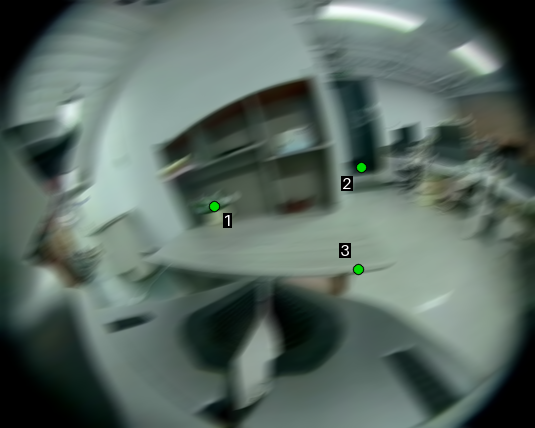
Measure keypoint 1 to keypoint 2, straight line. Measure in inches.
158.9 inches.

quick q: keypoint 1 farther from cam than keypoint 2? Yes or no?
No.

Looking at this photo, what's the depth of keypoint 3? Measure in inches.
9.2 inches.

